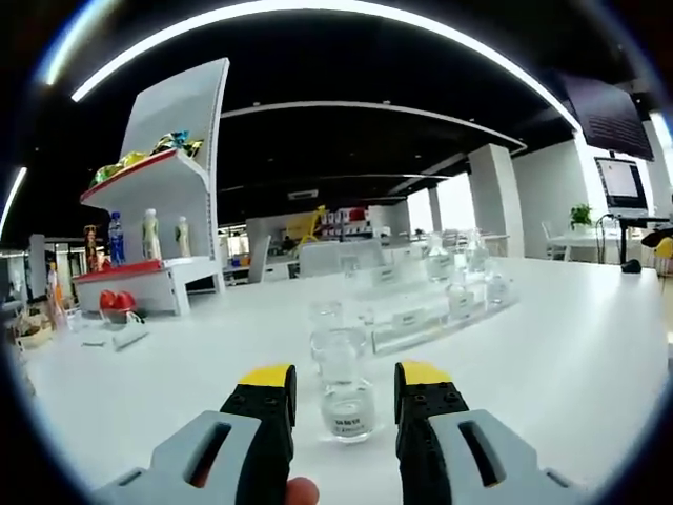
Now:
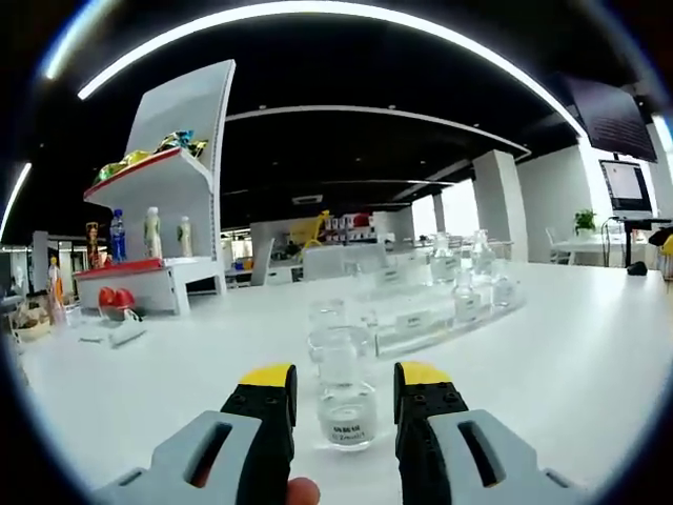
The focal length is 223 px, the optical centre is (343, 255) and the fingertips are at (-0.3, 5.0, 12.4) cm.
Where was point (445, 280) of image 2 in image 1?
[439, 278]
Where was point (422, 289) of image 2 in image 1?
[417, 287]
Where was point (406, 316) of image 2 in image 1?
[402, 314]
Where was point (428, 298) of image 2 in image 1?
[423, 296]
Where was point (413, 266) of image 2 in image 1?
[408, 265]
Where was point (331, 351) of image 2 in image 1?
[332, 353]
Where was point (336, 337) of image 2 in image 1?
[336, 340]
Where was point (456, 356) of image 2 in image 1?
[451, 352]
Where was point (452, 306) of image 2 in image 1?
[446, 304]
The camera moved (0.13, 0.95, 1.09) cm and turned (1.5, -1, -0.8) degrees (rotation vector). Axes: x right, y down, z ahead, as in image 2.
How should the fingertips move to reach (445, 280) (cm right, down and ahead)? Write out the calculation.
Match in image 1: (439, 278)
Lens distortion: small
Without the rotation = (439, 278) rotated by (-1.5, 1, 0.8) degrees = (444, 286)
Disparity in y = 286 - 280 = 6 px, too small to triangulate
Depth by eye ≈ 32.9 cm
Right of the camera ≈ 16.3 cm
Down from the camera ≈ 3.9 cm
Offset = (right, down, depth) - fingertips = (16.3, 3.9, 32.9) - (-0.3, 5.0, 12.4) = (16.6, -1.1, 20.5) cm
Would closing now pinch that exact spot? no
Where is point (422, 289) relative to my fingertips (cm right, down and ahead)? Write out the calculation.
Match in image 1: (417, 287)
Lens distortion: small
Without the rotation = (417, 287) rotated by (-1.5, 1, 0.8) degrees = (421, 294)
Disparity in y = 294 - 289 = 5 px, too small to triangulate
Depth by eye ≈ 31.9 cm
Right of the camera ≈ 11.9 cm
Down from the camera ≈ 5.1 cm
Offset = (right, down, depth) - fingertips = (11.9, 5.1, 31.9) - (-0.3, 5.0, 12.4) = (12.2, 0.1, 19.5) cm
Would closing now pinch that exact spot? no
